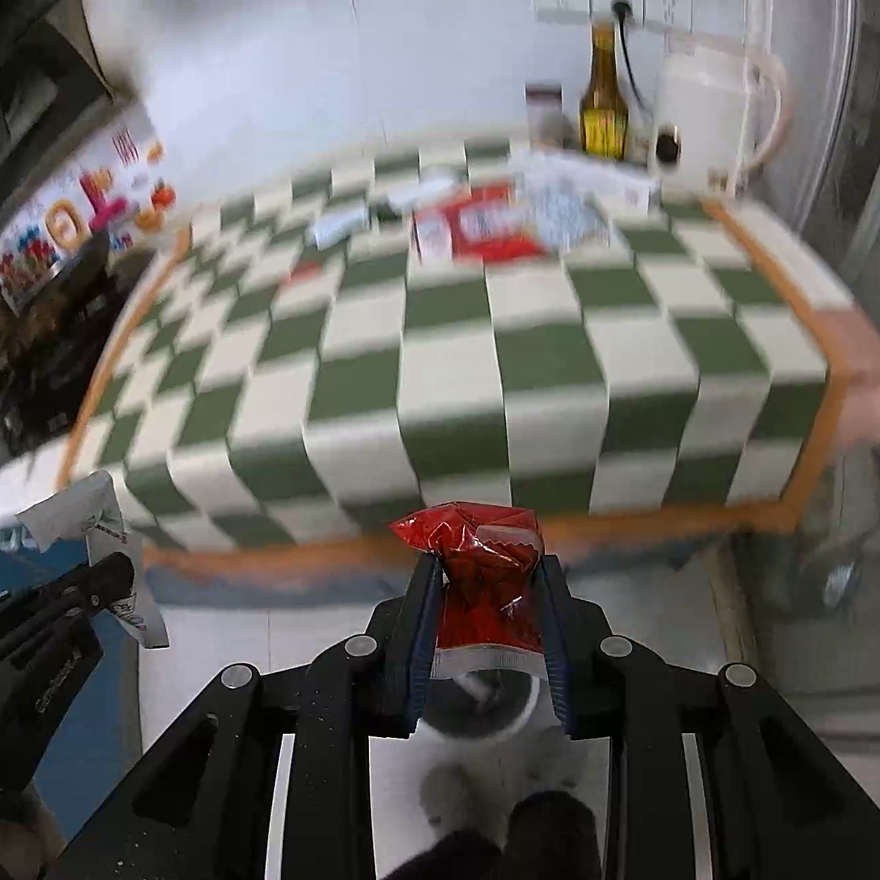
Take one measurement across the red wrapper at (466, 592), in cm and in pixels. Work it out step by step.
True size ≈ 4.5 cm
Edge pixels: (466, 502), (466, 645)
Size in pixels = 645 - 502 = 143 px
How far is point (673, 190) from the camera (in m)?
0.448
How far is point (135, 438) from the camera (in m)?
0.318
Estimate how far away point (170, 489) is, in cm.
31.1
